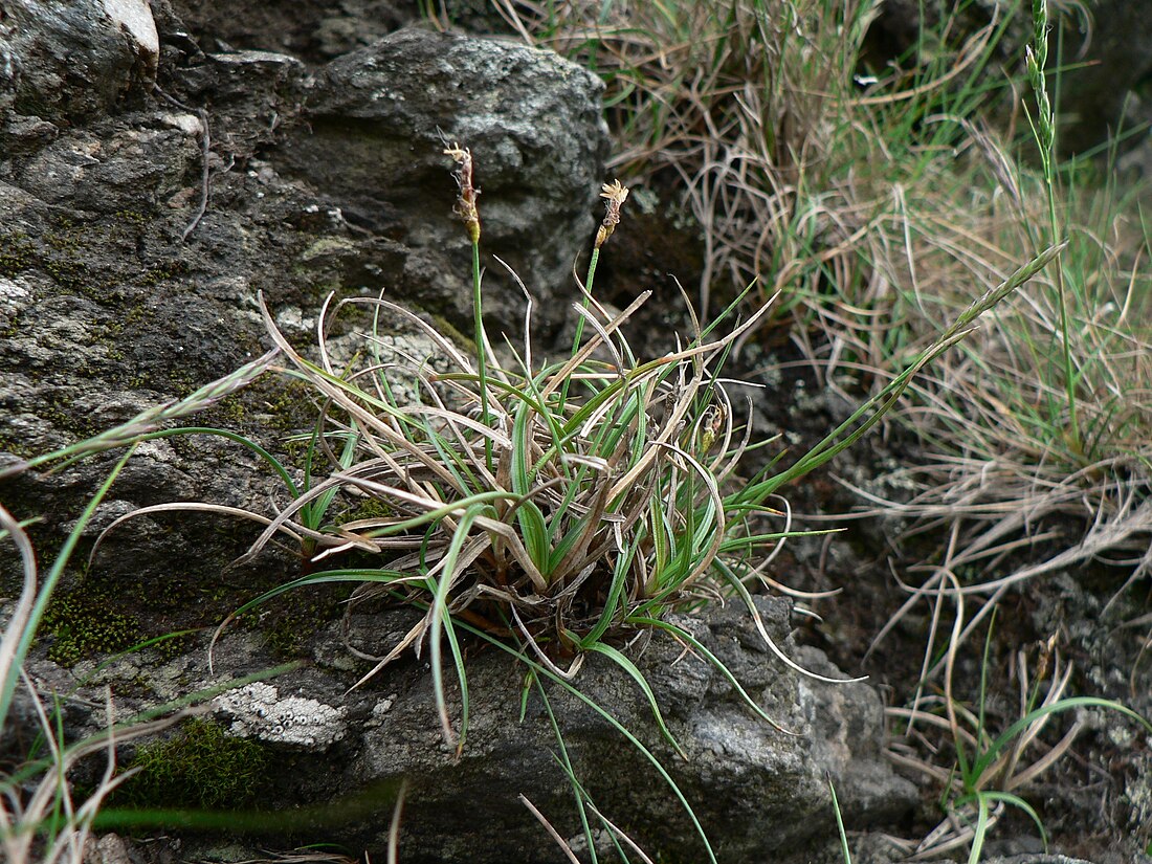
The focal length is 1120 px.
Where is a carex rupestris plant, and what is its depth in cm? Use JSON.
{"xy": [546, 473], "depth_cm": 22.5}
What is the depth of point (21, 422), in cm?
21.1
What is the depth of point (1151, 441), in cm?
30.7
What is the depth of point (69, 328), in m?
0.22
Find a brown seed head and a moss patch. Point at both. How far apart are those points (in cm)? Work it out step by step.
Brown seed head: pixel (465, 191), depth ≈ 18.0 cm
Moss patch: pixel (196, 771), depth ≈ 20.0 cm
Difference in the image plane ≈ 11.1 cm
Depth difference = 20.0 − 18.0 = 2.0 cm
Total distance = √(difference in the image plane² + depth difference²) = √(11.1² + 2.0²) = 11.3 cm
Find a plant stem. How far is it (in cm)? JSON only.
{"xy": [482, 348], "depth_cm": 19.4}
